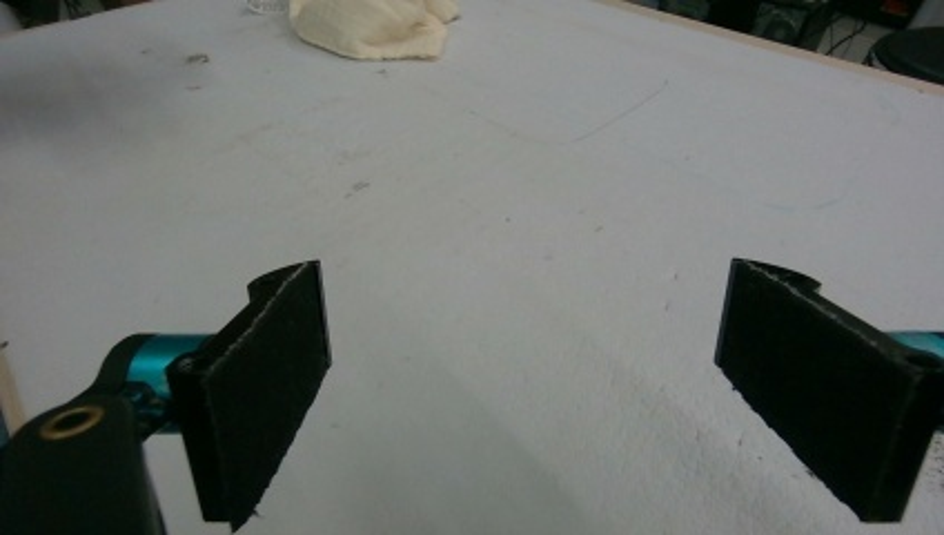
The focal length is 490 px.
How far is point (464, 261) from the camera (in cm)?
21.8
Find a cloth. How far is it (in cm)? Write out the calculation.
Location: (372, 27)
Opposite edges: (295, 30), (446, 30)
Size in the image = 446 − 295 = 151 px
Physical size ≈ 12.7 cm
Depth = focal length × physical size ÷ size in the image = 490 × 12.7 ÷ 151 = 41.2 cm
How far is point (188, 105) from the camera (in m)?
0.331
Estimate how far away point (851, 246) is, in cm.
22.4
